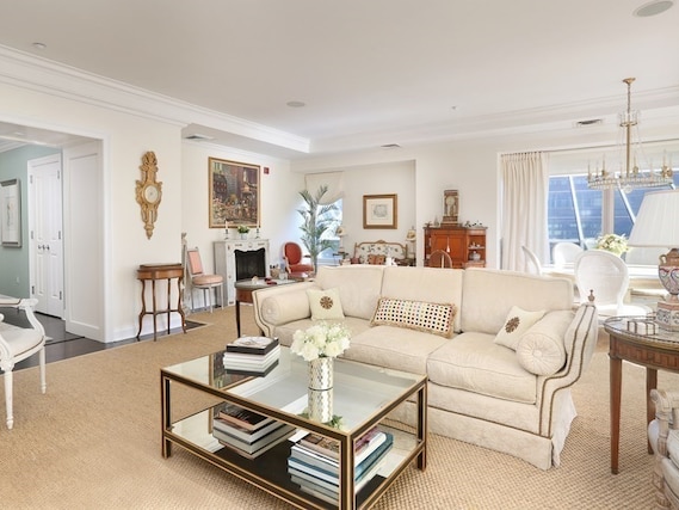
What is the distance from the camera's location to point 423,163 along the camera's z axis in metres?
7.09

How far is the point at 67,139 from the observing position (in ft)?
14.9

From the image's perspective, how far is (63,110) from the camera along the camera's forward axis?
4.09m

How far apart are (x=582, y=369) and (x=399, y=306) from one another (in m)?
1.34

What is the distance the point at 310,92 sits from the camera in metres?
4.85

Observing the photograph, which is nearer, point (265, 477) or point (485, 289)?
point (265, 477)

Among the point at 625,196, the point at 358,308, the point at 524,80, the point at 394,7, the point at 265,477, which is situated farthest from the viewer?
the point at 625,196

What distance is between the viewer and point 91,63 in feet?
12.8

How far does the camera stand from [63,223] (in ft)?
16.3

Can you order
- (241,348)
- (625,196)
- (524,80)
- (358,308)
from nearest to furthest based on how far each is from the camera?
(241,348) → (358,308) → (524,80) → (625,196)

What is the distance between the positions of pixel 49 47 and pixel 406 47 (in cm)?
306

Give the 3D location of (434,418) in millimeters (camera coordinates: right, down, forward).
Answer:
(571, 983, 2585)

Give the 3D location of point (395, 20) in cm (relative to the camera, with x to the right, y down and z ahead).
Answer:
(42, -177, 325)

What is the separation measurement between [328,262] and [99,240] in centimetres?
467

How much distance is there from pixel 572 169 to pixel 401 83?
132 inches

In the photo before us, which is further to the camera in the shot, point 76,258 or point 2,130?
point 76,258

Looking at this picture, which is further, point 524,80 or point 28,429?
point 524,80

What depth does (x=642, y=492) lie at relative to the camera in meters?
2.04

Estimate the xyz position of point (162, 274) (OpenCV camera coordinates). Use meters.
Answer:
(-1.98, 0.21, 4.70)

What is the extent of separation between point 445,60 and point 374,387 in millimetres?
3195

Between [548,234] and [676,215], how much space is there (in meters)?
4.83

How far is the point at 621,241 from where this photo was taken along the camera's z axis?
5128 millimetres

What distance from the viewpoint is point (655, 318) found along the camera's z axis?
7.22 ft
